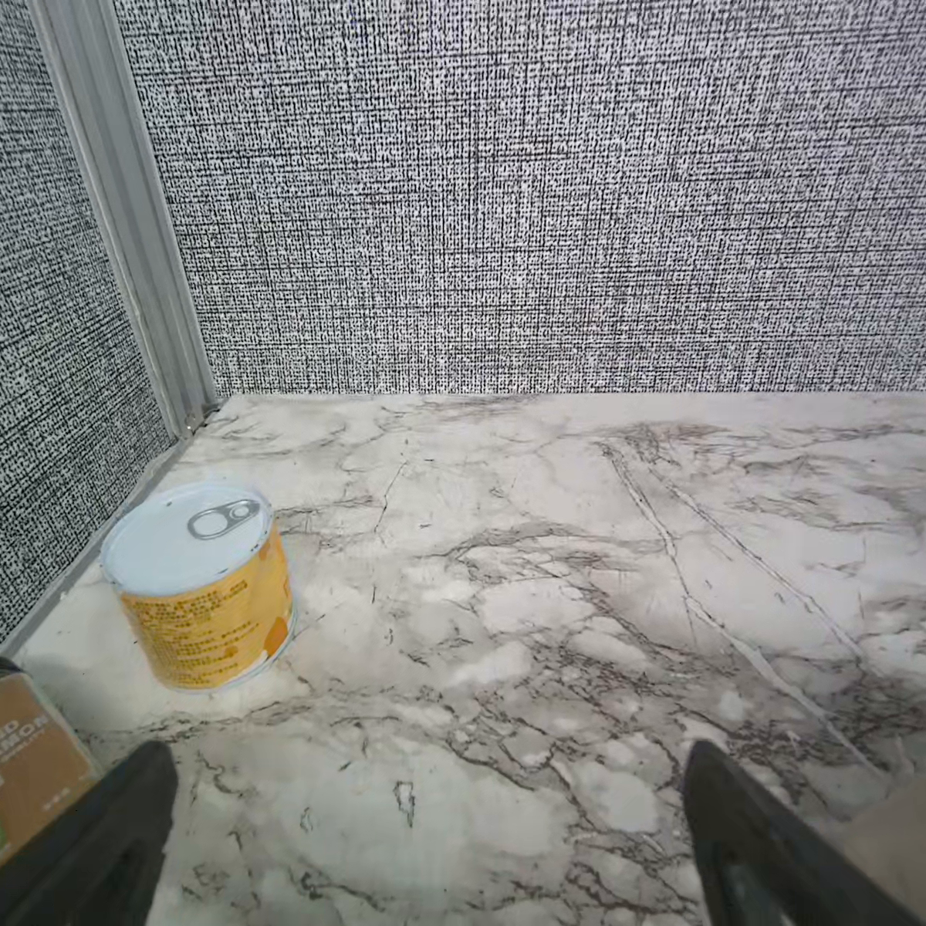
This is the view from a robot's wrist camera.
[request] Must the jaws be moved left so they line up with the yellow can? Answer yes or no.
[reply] yes
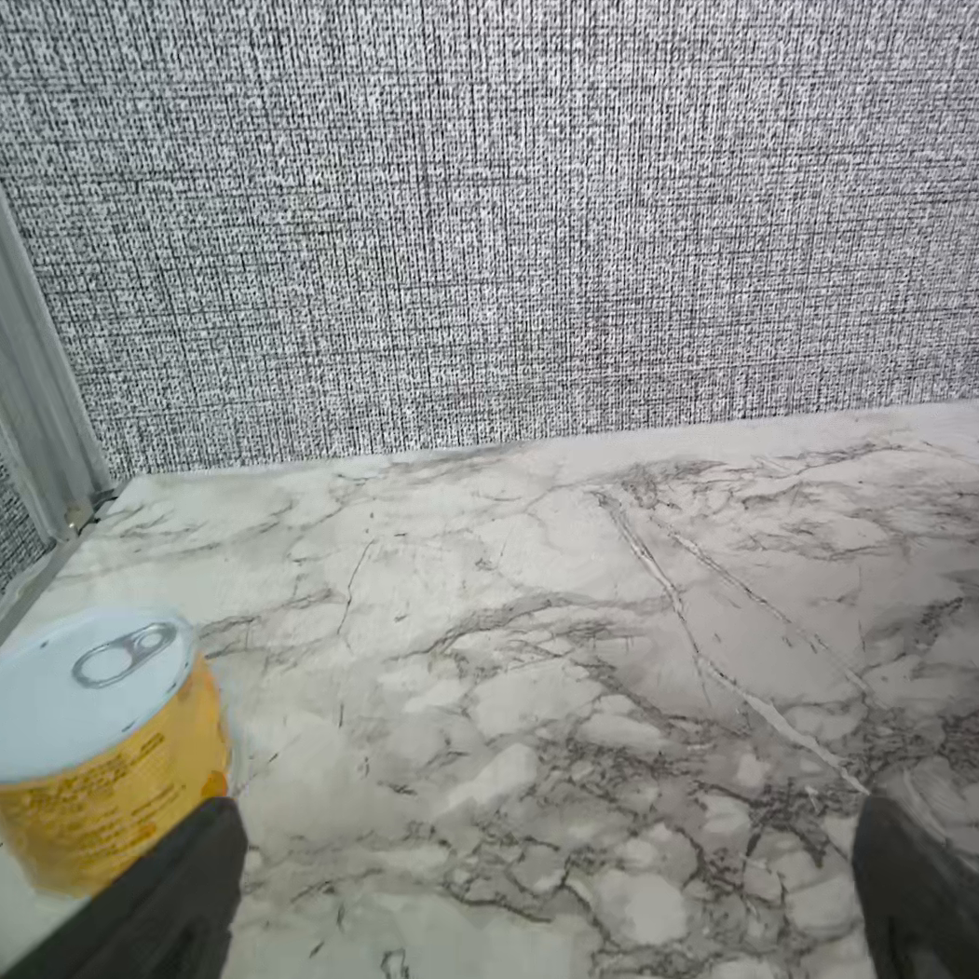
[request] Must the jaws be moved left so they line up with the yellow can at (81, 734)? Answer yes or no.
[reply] yes
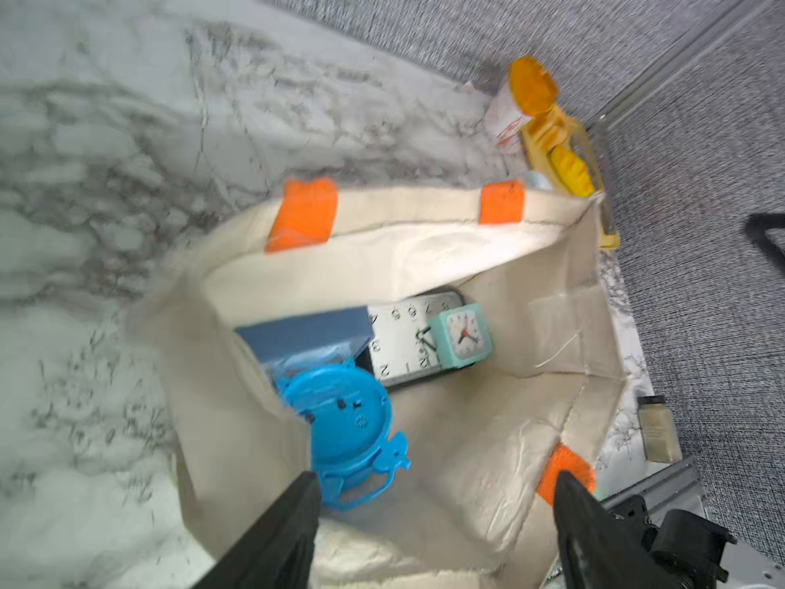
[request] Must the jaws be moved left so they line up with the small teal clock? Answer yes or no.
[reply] no
